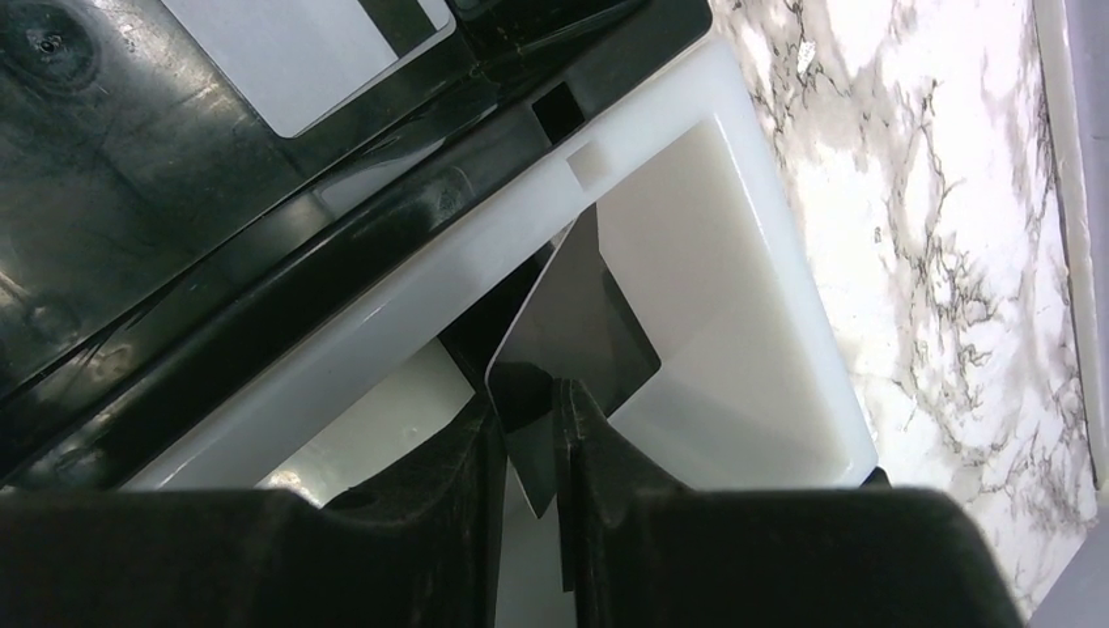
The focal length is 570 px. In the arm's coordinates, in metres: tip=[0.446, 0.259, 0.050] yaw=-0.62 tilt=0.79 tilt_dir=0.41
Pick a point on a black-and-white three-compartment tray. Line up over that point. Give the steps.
Black-and-white three-compartment tray: pixel (394, 288)
Going straight down, the gripper lands at: (489, 357)
Offset right in the picture ≈ -0.043 m
Offset up in the picture ≈ 0.037 m
Picture right, in the arm's axes = (cos(yaw), sin(yaw)) = (cos(-0.62), sin(-0.62)) = (0.814, -0.581)
Picture up, in the arm's axes = (-sin(yaw), cos(yaw)) = (0.581, 0.814)
Move = offset right × picture right + offset up × picture up = -0.043 × (0.814, -0.581) + 0.037 × (0.581, 0.814) = (-0.014, 0.055) m
Goal = tip + move = (0.446, 0.259) + (-0.014, 0.055) = (0.432, 0.314) m
Length of the move = √((-0.014)² + 0.055²) = 0.057 m
Lined up to begin with (within 0.02 m)? 0.057 ≥ 0.02, so no
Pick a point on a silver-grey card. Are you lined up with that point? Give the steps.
Silver-grey card: pixel (307, 52)
Going straight down, the gripper lands at: (489, 357)
Offset right in the picture ≈ -0.044 m
Offset up in the picture ≈ 0.083 m
Picture right, in the arm's axes = (cos(yaw), sin(yaw)) = (cos(-0.62), sin(-0.62)) = (0.814, -0.581)
Picture up, in the arm's axes = (-sin(yaw), cos(yaw)) = (0.581, 0.814)
Move = offset right × picture right + offset up × picture up = -0.044 × (0.814, -0.581) + 0.083 × (0.581, 0.814) = (0.012, 0.093) m
Goal = tip + move = (0.446, 0.259) + (0.012, 0.093) = (0.458, 0.352) m
Length of the move = √(0.012² + 0.093²) = 0.094 m
Lined up (within 0.02 m)? 0.094 ≥ 0.02, so no
